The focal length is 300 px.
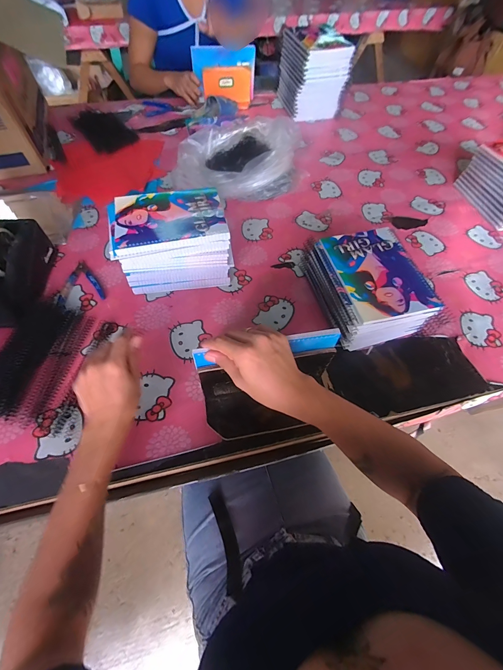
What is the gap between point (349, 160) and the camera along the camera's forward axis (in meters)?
0.902

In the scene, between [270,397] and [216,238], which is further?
[216,238]

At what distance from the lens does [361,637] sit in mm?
221

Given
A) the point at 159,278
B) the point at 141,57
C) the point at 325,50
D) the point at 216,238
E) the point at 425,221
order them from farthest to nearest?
the point at 141,57 → the point at 325,50 → the point at 425,221 → the point at 159,278 → the point at 216,238

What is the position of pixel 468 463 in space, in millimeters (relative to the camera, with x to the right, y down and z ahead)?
(955, 565, 1332)

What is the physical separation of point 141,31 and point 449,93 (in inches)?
47.44

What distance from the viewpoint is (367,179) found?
2.760ft

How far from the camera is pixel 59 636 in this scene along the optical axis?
0.286 meters

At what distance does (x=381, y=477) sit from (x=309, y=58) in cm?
111.5

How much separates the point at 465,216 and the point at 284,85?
0.777 meters

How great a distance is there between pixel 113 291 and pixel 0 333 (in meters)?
0.227

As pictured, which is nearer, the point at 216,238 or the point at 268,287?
the point at 216,238

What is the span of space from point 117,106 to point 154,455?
1.171 m

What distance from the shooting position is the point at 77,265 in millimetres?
648

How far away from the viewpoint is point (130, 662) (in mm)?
981

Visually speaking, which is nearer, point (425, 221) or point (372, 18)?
point (425, 221)

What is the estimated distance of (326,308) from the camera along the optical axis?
587 mm

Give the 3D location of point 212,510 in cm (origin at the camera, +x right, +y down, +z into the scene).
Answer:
(-7.4, 33.1, 57.0)

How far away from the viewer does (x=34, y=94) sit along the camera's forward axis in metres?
0.907

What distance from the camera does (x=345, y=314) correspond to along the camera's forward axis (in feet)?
1.664

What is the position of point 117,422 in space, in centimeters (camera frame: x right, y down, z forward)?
(-16.8, 11.0, 37.4)

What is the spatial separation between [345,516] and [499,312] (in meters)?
0.519

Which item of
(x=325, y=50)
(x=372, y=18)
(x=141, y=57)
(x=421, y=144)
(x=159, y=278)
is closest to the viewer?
(x=159, y=278)
